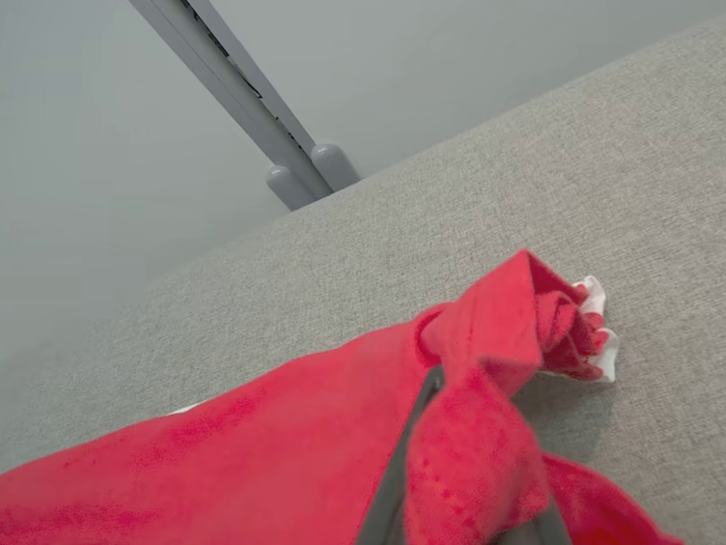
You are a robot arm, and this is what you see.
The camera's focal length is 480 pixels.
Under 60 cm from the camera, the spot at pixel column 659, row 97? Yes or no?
Yes
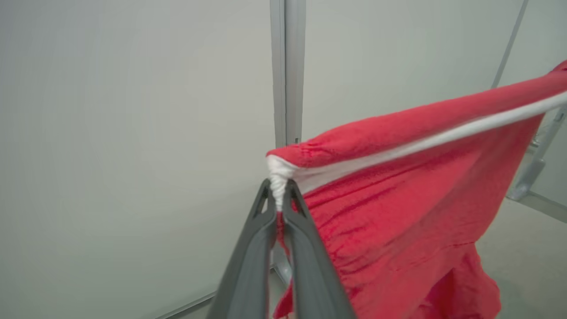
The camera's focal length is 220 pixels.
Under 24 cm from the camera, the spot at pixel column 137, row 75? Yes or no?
No
